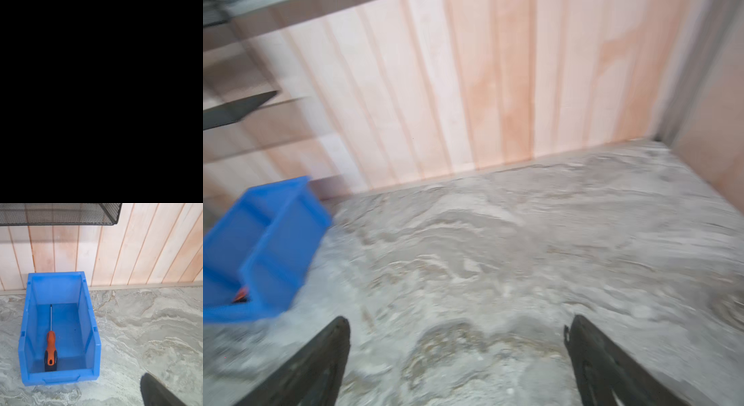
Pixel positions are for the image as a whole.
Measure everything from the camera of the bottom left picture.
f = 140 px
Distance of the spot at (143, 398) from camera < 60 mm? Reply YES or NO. NO.
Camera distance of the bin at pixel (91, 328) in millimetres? Approximately 306 mm.
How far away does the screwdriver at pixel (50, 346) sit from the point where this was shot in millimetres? Approximately 335 mm.
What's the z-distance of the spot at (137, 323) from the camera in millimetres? Approximately 471 mm.
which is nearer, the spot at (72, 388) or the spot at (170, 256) The spot at (72, 388).
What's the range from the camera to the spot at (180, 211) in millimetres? Approximately 452 mm.
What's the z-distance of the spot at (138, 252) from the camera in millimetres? Approximately 507 mm.
